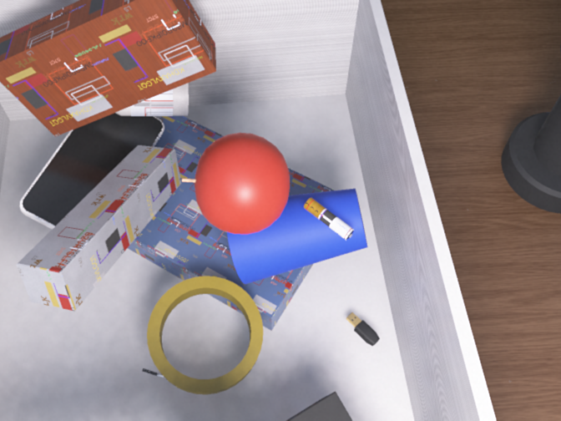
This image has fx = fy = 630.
Q1. distance camera the battery at (328, 219)
Report lengths in centimetres. Tell me briefly.
A1. Along the camera's viewing axis, the battery at (328, 219) is 50.1 cm out.

Q2. distance camera point (113, 92)
Report lengths in centimetres. Tell me briefly.
A2. Along the camera's viewing axis, point (113, 92) is 55.2 cm out.

Q3. distance camera the cup at (298, 237)
Report lengths in centimetres. Tell me briefly.
A3. Along the camera's viewing axis, the cup at (298, 237) is 51.3 cm out.

Q4. distance camera the plug at (363, 329)
Report lengths in centimetres. Tell me briefly.
A4. Along the camera's viewing axis, the plug at (363, 329) is 57.4 cm out.

Q5. distance camera point (392, 406)
Report lengths in centimetres. Tell me briefly.
A5. Along the camera's viewing axis, point (392, 406) is 55.0 cm out.

Q6. distance camera point (421, 414)
Report lengths in centimetres. Tell me briefly.
A6. Along the camera's viewing axis, point (421, 414) is 51.9 cm out.

Q7. What distance separates point (7, 18) from the camera? Report lengths in centimetres. Tell me briefly.
A7. Point (7, 18) has a depth from the camera of 58.5 cm.

